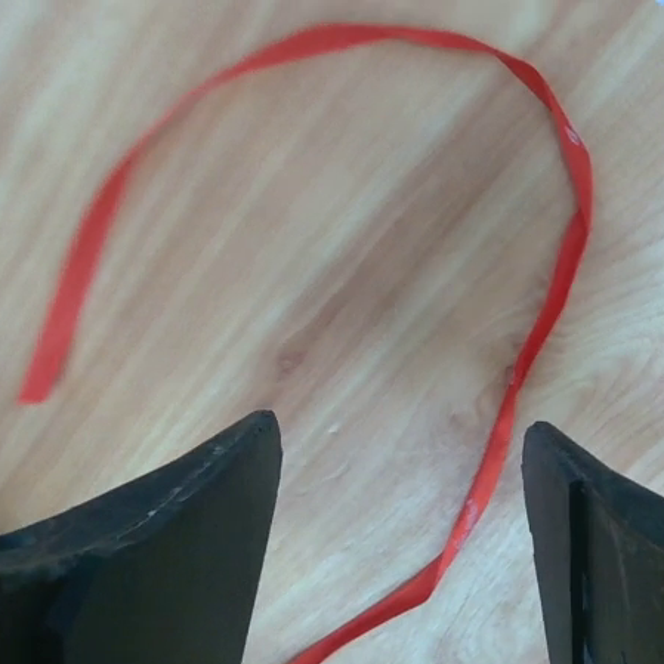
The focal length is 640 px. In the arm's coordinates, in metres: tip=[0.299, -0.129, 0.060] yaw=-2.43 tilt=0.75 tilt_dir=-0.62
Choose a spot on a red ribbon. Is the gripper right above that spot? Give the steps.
Red ribbon: pixel (327, 37)
Where the gripper would land: (439, 388)
Gap right in the picture ≈ -0.032 m
Gap up in the picture ≈ 0.103 m
Picture right, in the arm's axes = (cos(yaw), sin(yaw)) = (cos(-2.43), sin(-2.43)) = (-0.757, -0.653)
Picture up, in the arm's axes = (-sin(yaw), cos(yaw)) = (0.653, -0.757)
Move = gap right × picture right + gap up × picture up = -0.032 × (-0.757, -0.653) + 0.103 × (0.653, -0.757) = (0.091, -0.057) m
Target = tip + move = (0.299, -0.129) + (0.091, -0.057) = (0.390, -0.186) m
Distance to move = √(0.091² + (-0.057)²) = 0.107 m
Lined up (within 0.02 m)? 0.107 ≥ 0.02, so no
